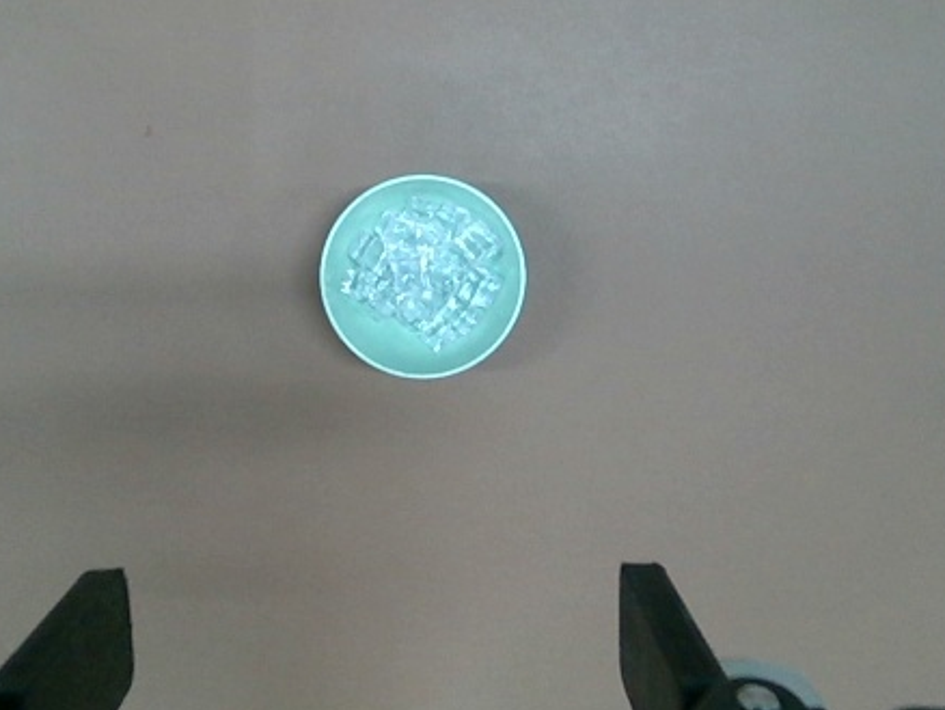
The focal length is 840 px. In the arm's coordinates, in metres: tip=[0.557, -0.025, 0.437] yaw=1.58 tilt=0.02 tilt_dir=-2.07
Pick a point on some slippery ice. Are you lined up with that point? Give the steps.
Slippery ice: pixel (419, 270)
Going straight down, the gripper lands at: (417, 299)
Gap right in the image ≈ 0.002 m
Gap up in the image ≈ 0.020 m
Image right, in the arm's axes = (cos(yaw), sin(yaw)) = (cos(1.58), sin(1.58)) = (-0.009, 1.000)
Image up, in the arm's axes = (-sin(yaw), cos(yaw)) = (-1.000, -0.009)
Move = gap right * image right + gap up * image up = 0.002 * (-0.009, 1.000) + 0.020 * (-1.000, -0.009) = (-0.020, 0.002) m
New position = tip + move = (0.557, -0.025) + (-0.020, 0.002) = (0.537, -0.023) m
Length of the move = sqrt((-0.020)^2 + 0.002^2) = 0.02010 m
Lined up (within 0.02 m)? 0.02010 >= 0.02, so no
